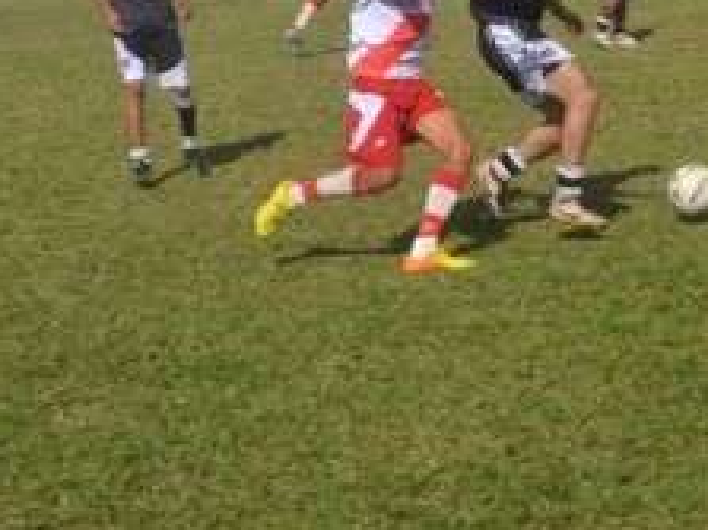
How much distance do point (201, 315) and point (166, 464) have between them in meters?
2.05

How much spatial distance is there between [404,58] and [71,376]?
2535mm

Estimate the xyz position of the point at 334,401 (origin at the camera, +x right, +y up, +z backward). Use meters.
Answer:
(-0.07, -0.51, -6.90)

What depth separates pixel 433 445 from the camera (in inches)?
249

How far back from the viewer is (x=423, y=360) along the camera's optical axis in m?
7.34

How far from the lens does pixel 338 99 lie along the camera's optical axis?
1571cm

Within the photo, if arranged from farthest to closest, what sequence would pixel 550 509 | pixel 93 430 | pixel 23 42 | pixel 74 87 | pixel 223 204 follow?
1. pixel 23 42
2. pixel 74 87
3. pixel 223 204
4. pixel 93 430
5. pixel 550 509

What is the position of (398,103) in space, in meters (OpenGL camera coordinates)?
(0.22, 0.81, -9.10)

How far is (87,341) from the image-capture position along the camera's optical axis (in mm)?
8078

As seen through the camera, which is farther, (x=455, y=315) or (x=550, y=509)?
(x=455, y=315)

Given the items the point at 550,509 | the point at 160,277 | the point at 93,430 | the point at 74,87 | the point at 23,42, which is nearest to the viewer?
the point at 550,509

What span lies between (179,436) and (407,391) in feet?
2.87

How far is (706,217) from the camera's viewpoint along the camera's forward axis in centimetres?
940

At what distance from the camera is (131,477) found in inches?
248

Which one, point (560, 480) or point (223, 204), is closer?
point (560, 480)

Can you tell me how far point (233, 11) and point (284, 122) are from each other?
12.3 metres

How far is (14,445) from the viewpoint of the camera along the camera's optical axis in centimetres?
674

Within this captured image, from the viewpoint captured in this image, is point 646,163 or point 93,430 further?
point 646,163

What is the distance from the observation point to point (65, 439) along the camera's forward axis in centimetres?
675

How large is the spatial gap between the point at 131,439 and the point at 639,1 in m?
17.5

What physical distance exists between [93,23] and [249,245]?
16.4m

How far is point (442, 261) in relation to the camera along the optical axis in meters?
8.82

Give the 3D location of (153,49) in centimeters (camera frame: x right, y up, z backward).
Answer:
(-132, 144, -1226)
